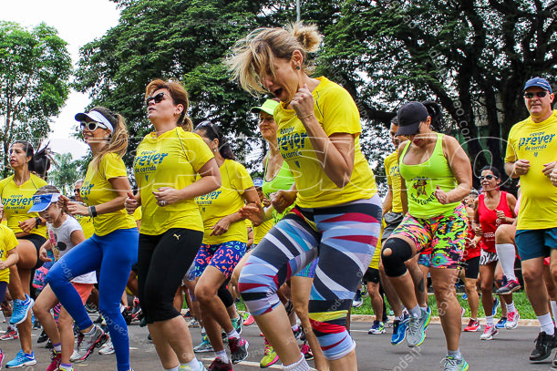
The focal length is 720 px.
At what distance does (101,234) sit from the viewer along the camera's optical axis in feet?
16.7

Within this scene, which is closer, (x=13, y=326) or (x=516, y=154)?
(x=516, y=154)

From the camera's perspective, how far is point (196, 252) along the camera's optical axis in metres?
4.69

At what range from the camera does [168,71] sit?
2339 centimetres

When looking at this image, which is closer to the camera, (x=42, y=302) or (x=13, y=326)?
(x=42, y=302)

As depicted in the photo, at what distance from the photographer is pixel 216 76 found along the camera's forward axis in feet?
68.8

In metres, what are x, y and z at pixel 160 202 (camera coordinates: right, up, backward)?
(-0.72, -0.11, -4.36)

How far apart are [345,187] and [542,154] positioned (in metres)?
2.97

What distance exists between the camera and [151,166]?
185 inches

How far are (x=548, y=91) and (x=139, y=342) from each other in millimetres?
5163

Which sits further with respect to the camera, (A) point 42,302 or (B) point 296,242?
(A) point 42,302

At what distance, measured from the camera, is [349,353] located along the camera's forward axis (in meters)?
3.38

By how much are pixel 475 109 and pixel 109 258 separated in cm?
1715

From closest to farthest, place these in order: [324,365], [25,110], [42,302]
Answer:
[324,365] → [42,302] → [25,110]

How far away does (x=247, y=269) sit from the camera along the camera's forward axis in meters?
3.60

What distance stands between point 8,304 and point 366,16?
43.9 feet

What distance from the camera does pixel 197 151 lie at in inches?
186

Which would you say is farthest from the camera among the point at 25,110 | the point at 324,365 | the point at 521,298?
the point at 25,110

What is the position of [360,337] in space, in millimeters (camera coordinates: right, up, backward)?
(940, -1759, -8450)

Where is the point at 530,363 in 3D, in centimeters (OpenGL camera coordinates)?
(199, -142, -594)

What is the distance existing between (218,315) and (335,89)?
278 cm

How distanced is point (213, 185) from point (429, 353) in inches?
124

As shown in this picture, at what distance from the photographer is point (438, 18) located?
1956 centimetres
